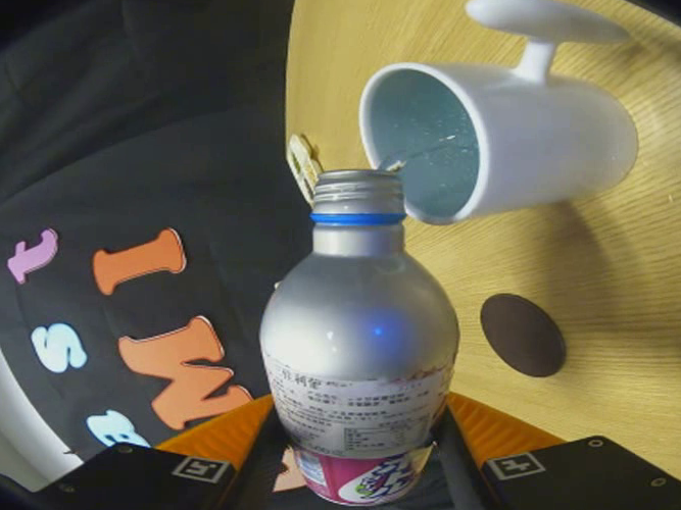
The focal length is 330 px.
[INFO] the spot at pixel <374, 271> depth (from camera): 0.093 m
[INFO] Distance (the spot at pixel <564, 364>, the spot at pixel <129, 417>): 0.842 m
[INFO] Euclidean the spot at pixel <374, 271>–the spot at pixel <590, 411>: 0.176 m
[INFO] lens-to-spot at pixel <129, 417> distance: 0.579 m
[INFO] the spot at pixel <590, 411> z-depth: 0.135 m
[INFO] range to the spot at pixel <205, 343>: 0.640 m
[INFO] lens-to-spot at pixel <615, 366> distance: 0.117 m
